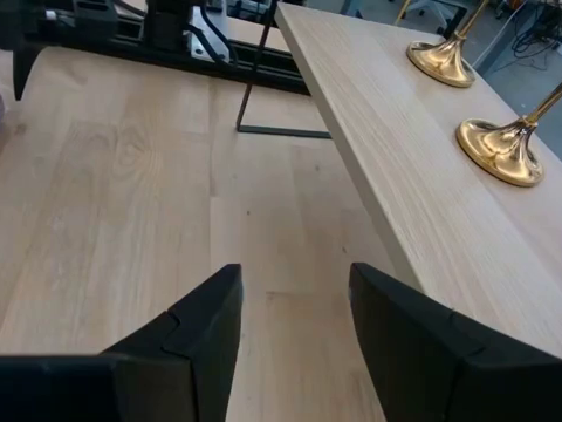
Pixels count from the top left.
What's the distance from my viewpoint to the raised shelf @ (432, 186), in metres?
0.232 metres
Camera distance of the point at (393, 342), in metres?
0.080 metres
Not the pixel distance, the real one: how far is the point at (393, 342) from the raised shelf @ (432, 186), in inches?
6.7 inches
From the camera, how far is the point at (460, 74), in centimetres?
34.2 centimetres
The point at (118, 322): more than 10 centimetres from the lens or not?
yes
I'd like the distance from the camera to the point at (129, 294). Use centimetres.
27.9 centimetres
